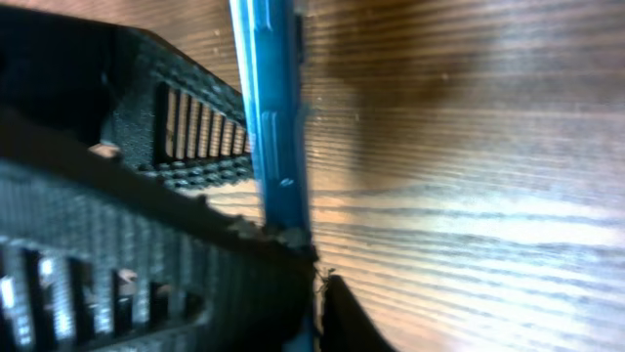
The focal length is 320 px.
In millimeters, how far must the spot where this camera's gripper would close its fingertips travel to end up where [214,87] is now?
79

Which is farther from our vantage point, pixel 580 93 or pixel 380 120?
pixel 380 120

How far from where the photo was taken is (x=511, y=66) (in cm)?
10.7

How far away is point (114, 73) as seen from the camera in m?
0.117

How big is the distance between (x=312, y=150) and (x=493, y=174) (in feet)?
0.289

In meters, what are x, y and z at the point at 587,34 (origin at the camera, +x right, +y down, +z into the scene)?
(0.082, -0.041, 0.093)

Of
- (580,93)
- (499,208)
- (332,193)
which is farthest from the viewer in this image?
(332,193)

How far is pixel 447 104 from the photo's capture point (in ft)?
0.406

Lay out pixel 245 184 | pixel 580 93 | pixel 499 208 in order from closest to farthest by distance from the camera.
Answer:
1. pixel 580 93
2. pixel 499 208
3. pixel 245 184

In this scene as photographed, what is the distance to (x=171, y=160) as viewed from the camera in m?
0.131

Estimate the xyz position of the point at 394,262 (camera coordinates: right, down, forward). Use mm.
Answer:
(46, 48, 171)

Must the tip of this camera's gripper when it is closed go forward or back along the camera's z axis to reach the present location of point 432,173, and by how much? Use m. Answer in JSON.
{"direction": "forward", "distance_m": 0.044}

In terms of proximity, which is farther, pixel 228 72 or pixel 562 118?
pixel 228 72

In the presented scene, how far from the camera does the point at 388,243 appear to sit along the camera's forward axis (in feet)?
0.554

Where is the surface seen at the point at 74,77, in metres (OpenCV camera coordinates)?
(-0.077, -0.032, 0.102)

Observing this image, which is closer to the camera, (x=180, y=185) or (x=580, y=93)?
(x=580, y=93)

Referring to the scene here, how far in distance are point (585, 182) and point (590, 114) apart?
2.3 centimetres

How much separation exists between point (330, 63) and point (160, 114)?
7.7cm

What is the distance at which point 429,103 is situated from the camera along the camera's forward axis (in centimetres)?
12.8

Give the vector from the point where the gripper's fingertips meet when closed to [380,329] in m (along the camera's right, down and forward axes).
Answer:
(0.045, 0.063, 0.104)

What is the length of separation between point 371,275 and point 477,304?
5.6 cm

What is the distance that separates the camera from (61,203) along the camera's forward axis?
0.112 feet

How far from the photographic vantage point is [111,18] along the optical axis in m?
0.242

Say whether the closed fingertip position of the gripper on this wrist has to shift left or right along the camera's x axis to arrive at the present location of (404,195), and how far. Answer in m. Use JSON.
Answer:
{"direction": "right", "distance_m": 0.046}

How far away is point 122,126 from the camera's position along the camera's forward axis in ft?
0.410

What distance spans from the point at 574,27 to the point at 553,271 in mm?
90

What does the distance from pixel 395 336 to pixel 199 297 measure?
0.604 ft
